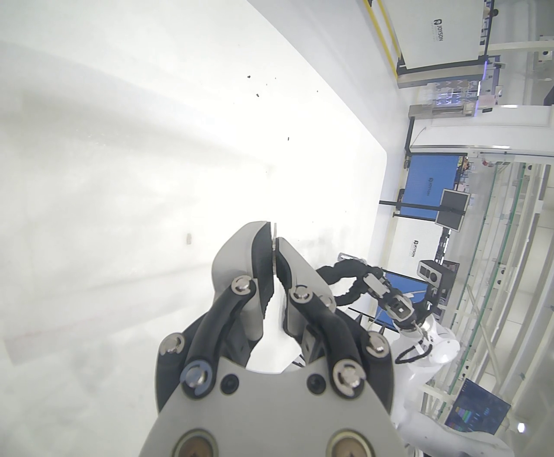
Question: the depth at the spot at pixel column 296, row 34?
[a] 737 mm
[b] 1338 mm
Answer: b

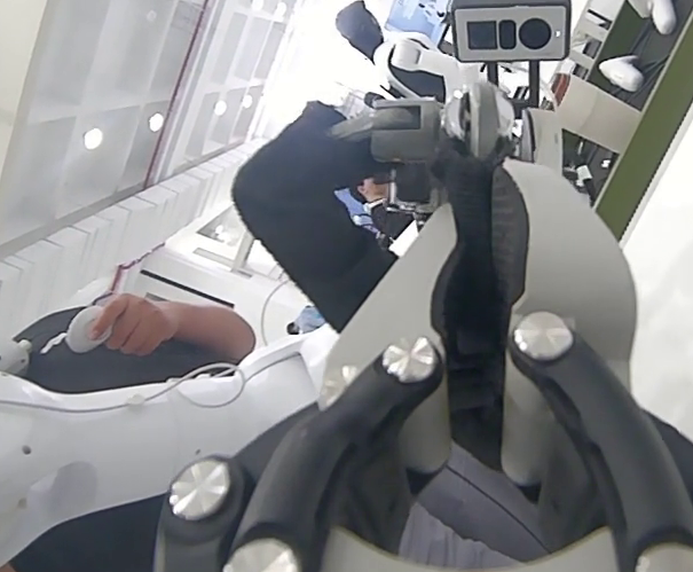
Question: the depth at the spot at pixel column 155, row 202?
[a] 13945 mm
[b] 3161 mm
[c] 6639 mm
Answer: c

